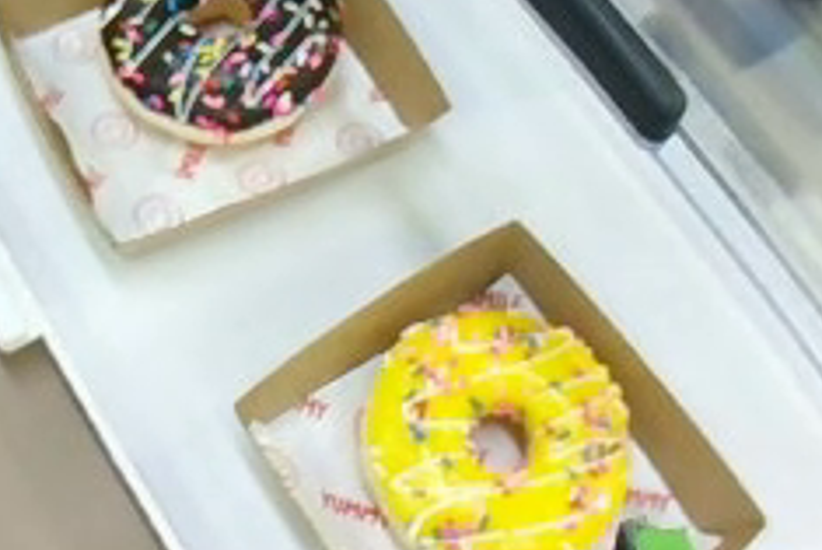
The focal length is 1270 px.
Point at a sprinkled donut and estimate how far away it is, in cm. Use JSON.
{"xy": [222, 19], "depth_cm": 48.0}
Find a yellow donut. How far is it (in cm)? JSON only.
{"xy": [470, 369], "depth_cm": 41.9}
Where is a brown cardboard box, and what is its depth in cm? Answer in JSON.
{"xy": [690, 460], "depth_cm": 41.7}
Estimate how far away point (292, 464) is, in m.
0.427
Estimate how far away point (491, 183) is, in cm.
49.2
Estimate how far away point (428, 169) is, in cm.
49.2
